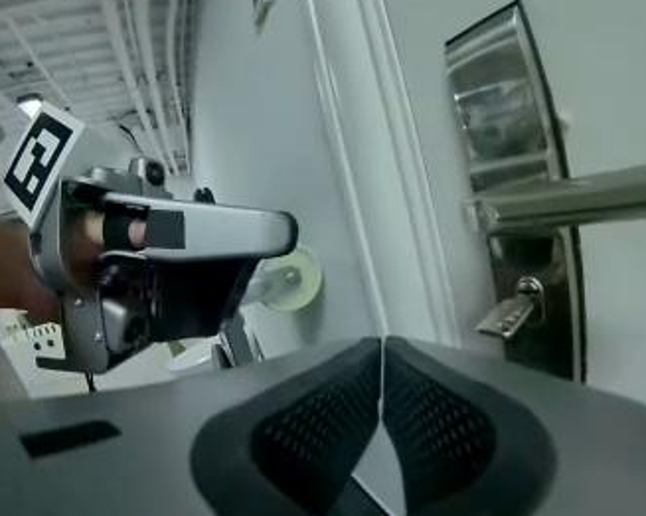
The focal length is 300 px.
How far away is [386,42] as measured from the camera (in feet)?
0.77

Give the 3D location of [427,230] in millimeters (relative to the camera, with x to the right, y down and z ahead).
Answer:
(99, -25, 273)

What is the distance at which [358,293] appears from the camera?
17.22 inches

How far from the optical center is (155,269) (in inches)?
7.17

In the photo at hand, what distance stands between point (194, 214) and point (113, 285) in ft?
0.25

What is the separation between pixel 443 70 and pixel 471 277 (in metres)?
0.18

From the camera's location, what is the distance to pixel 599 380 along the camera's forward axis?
0.16 metres

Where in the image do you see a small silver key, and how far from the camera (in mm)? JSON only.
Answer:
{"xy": [512, 317], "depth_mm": 169}

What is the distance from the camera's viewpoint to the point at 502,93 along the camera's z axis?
0.15m

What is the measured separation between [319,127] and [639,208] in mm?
383

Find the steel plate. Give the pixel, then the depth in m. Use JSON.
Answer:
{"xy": [512, 176], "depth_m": 0.165}

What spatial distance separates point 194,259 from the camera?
15.2cm

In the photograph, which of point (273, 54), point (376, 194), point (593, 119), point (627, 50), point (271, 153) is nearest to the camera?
point (627, 50)

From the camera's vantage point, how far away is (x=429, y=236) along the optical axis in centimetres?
27.4

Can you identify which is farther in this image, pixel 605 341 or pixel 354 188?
pixel 354 188

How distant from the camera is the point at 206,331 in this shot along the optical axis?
208mm

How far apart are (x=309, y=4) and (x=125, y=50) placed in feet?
6.57

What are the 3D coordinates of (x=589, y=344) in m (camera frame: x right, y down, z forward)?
(0.179, 0.071, 0.160)

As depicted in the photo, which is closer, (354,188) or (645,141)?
(645,141)
